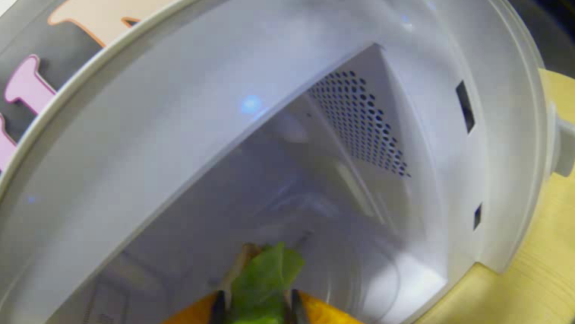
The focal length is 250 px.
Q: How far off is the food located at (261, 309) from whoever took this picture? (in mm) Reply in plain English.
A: The distance from the camera to the food located at (261, 309) is 96mm.
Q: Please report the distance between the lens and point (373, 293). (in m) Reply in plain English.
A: The camera is separated from point (373, 293) by 0.160m.
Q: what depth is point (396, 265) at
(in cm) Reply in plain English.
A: Point (396, 265) lies at roughly 17.0cm from the camera.
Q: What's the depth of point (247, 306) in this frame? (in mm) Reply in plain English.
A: The range from the camera to point (247, 306) is 98mm.
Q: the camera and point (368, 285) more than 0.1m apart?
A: Yes
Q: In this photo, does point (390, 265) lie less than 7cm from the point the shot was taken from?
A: No
